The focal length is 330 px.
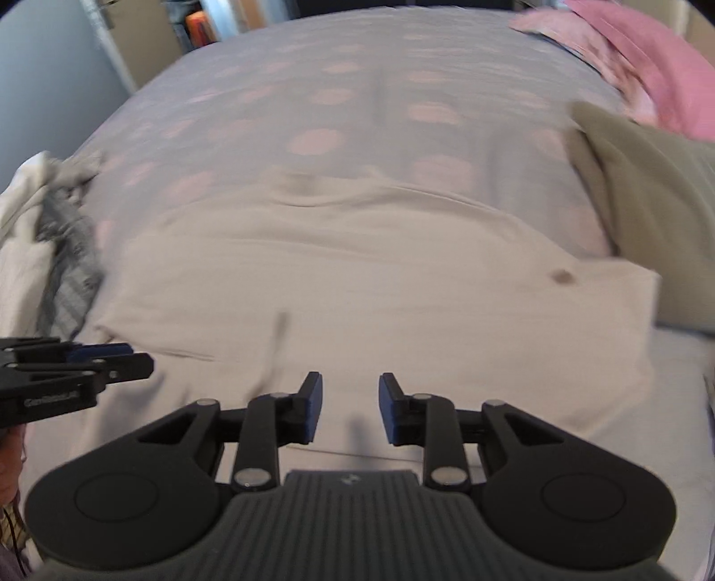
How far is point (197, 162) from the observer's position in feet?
1.534

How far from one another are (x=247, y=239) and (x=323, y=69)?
497 millimetres

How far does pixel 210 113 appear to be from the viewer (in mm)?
583

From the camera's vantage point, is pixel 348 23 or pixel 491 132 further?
pixel 348 23

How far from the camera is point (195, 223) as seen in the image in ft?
1.248

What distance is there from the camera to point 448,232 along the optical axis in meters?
0.308

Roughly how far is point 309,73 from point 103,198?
0.501 m

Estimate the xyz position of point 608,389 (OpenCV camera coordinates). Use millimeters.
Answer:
(206, 74, 202)

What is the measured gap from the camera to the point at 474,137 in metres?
0.384

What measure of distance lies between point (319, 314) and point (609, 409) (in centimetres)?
26.0

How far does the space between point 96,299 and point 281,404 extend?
1.323 feet

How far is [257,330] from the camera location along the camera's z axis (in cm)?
28.6

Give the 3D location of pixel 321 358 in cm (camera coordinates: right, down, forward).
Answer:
(-2.5, 4.8, 26.3)

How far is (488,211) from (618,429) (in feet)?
0.791

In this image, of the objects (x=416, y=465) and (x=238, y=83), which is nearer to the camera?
(x=416, y=465)

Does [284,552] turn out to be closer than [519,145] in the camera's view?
Yes

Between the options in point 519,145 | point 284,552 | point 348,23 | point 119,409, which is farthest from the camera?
point 348,23

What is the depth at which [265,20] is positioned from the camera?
1.693 meters

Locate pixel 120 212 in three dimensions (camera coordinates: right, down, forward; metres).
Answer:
(-0.394, -0.145, 0.448)

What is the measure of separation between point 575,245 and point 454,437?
298 mm

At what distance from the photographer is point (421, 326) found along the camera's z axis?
0.263m

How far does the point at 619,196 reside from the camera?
23.6 cm

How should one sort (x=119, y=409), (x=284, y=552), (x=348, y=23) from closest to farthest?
1. (x=284, y=552)
2. (x=119, y=409)
3. (x=348, y=23)
